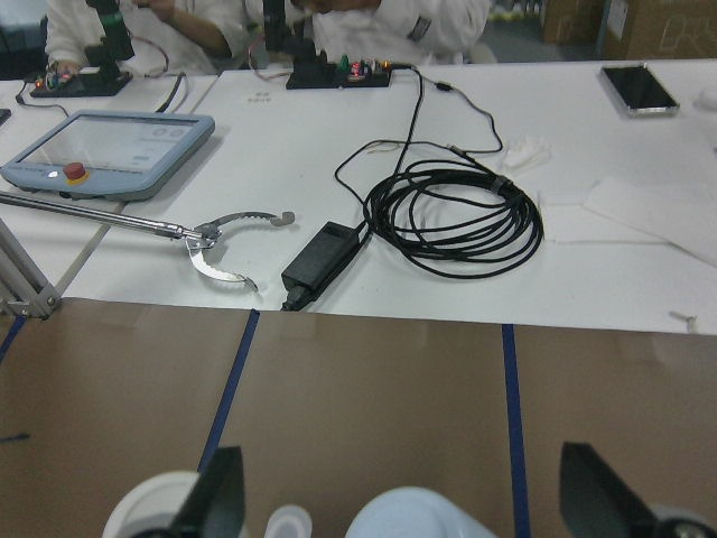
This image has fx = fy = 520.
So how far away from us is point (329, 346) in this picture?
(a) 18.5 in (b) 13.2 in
a
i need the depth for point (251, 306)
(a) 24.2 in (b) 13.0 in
a
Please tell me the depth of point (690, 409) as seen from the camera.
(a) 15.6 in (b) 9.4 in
a
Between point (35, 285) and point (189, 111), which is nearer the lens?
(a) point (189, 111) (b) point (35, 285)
b
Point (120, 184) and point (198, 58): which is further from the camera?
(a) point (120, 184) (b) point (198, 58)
b
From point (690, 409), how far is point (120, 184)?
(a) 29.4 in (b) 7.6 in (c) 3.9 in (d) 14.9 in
a
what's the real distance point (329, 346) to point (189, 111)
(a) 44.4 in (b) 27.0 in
b
